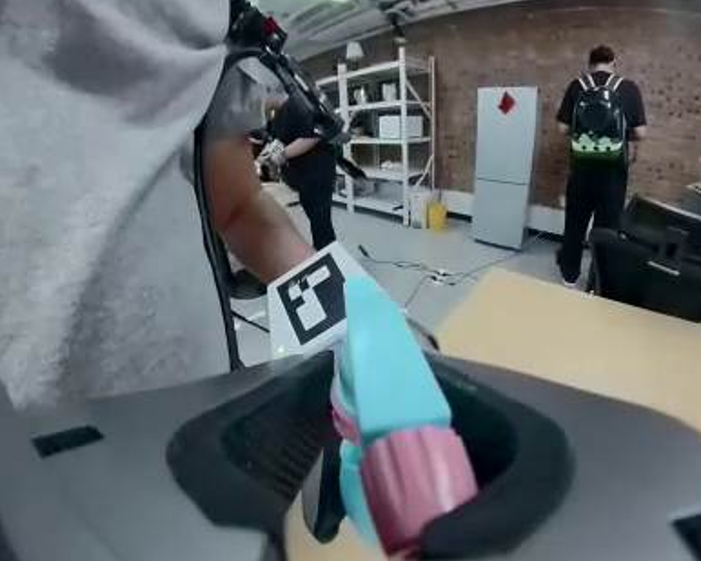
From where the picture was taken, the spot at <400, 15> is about 225 centimetres away.
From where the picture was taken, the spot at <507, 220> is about 238 centimetres away.
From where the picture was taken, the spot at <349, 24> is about 261 centimetres away.
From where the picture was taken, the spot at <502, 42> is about 194 centimetres away.
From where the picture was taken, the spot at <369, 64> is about 316 centimetres away.
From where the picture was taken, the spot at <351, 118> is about 327 centimetres away.
